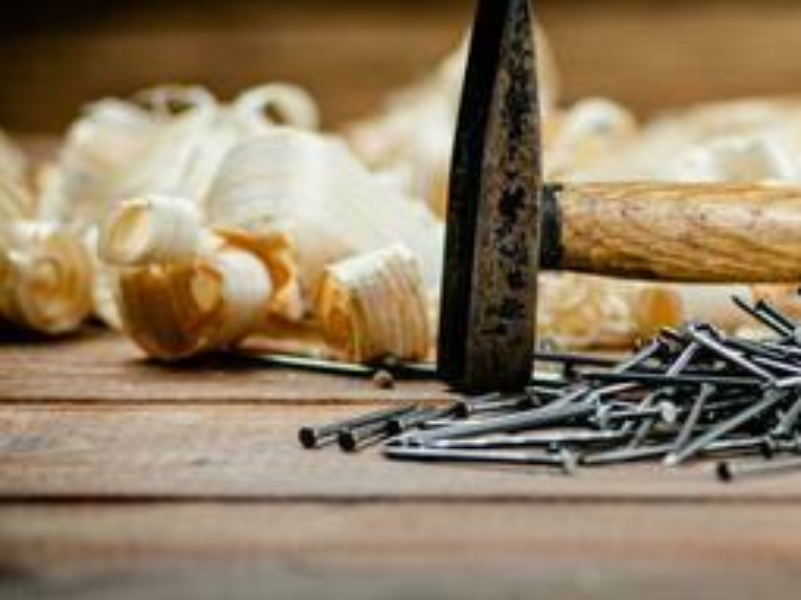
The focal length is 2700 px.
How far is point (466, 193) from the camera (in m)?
0.705
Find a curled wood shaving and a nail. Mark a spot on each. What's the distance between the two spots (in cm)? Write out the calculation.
Curled wood shaving: at (193, 303), depth ≈ 77.8 cm
Nail: at (532, 441), depth ≈ 65.7 cm
Difference in the image plane ≈ 11.1 cm
Depth difference = 77.8 - 65.7 = 12.1 cm
Distance = sqrt(difference in the image plane^2 + depth difference^2) = sqrt(11.1^2 + 12.1^2) = 16.4 cm
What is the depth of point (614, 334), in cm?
81.3
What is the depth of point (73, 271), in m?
0.837
